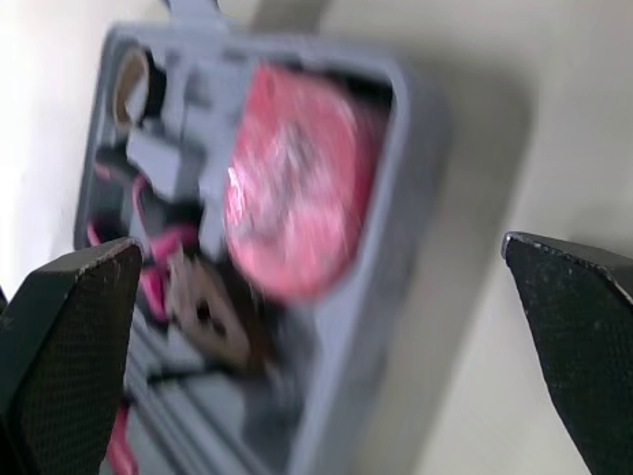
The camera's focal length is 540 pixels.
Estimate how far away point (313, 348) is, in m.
0.14
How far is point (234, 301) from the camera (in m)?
0.16
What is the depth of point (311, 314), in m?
0.14
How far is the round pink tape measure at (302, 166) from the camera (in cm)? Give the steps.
Actual size ≈ 5.6 cm
Edges: (270, 297), (325, 78)
Size in the image = √((325 − 270)² + (297 − 78)²) = 226 px
Distance = focal length × actual size ÷ size in the image = 540 × 5.6 ÷ 226 = 13.4 cm
